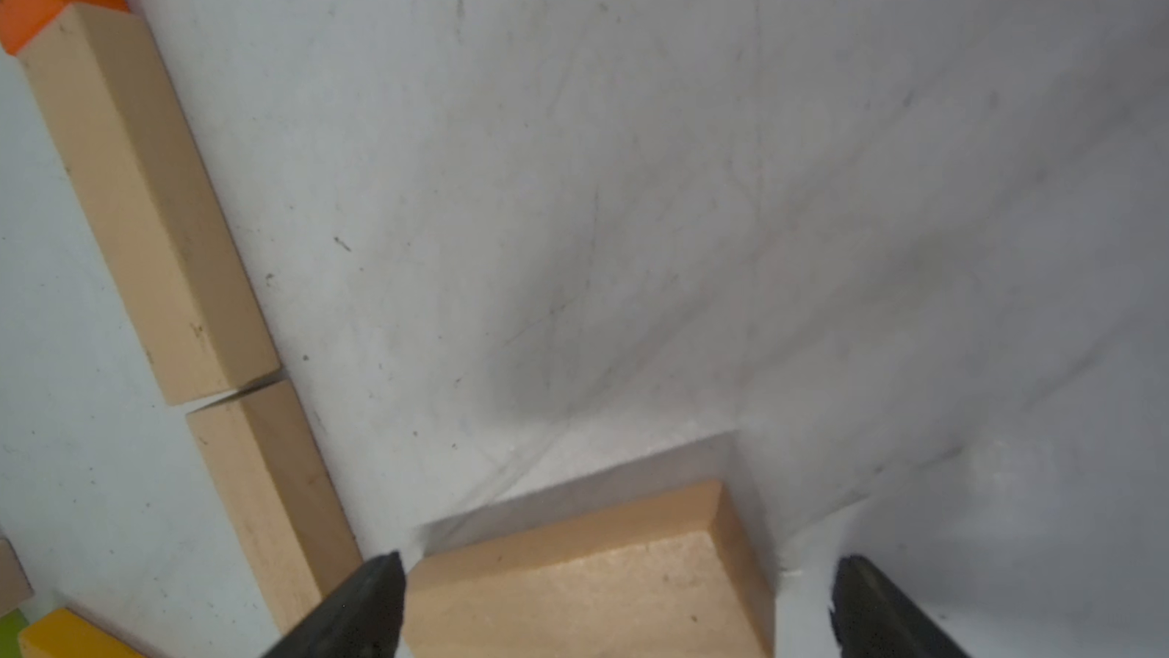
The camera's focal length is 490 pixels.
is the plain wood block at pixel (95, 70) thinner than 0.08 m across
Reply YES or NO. YES
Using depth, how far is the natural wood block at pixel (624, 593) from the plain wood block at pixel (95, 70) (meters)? 0.157 m
